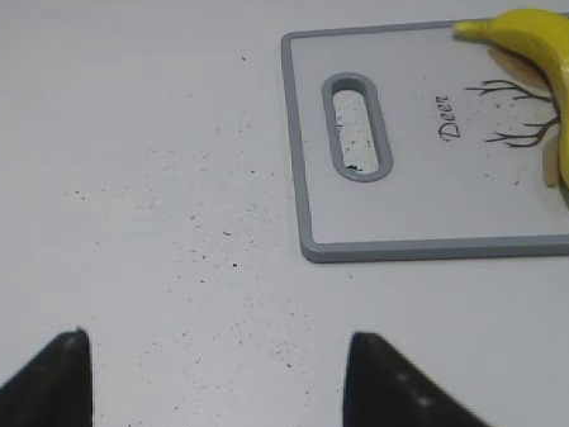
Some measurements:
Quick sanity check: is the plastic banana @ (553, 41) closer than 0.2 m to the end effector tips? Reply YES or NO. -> NO
